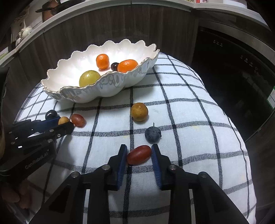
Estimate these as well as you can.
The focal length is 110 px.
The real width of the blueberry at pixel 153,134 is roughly 2 centimetres.
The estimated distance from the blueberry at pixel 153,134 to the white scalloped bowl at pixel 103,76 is 9 centimetres.
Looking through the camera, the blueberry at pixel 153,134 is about 13 centimetres away.
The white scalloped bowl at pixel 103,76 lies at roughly 12 centimetres from the camera.
